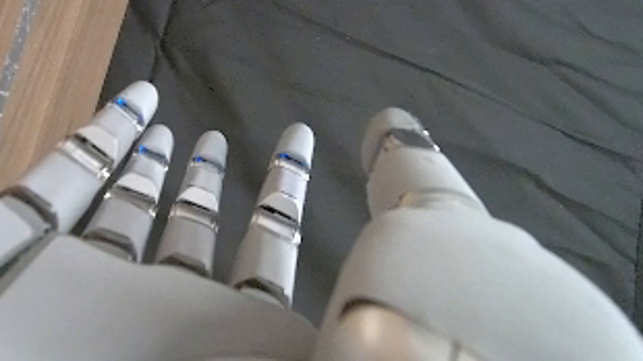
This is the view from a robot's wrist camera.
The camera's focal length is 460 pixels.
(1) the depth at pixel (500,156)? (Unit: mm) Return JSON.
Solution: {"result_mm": 714}
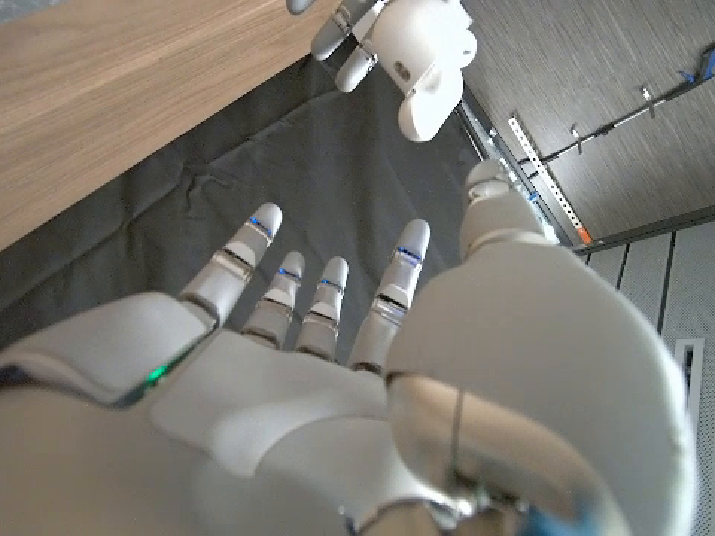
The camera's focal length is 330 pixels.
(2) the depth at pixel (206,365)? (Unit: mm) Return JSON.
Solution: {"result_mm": 66}
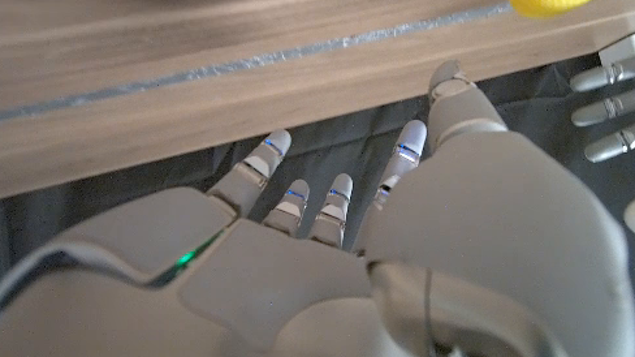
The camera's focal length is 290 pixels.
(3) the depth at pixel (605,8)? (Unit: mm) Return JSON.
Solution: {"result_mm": 388}
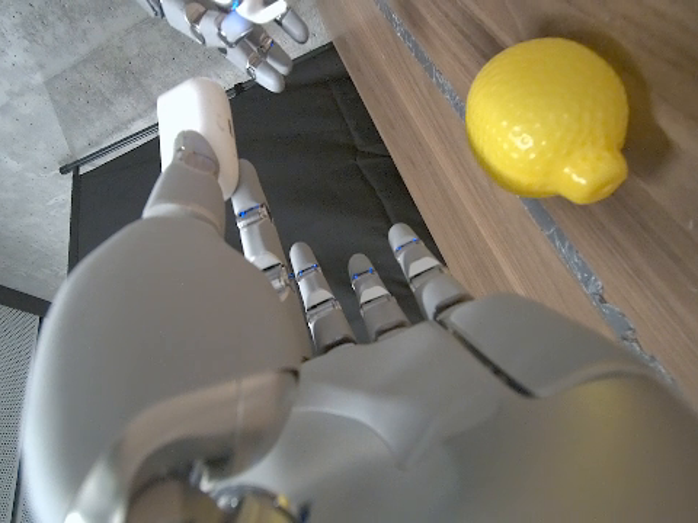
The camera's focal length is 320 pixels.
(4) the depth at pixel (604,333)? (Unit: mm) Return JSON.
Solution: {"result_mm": 232}
